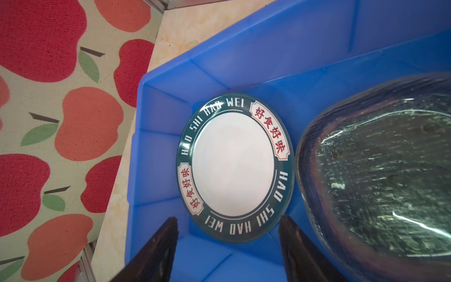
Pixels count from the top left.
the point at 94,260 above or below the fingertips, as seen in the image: below
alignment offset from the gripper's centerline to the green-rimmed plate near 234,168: right: 1.1 centimetres, down: 5.2 centimetres
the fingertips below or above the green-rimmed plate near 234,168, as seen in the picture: below
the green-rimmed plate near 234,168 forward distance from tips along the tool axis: 11.7 centimetres
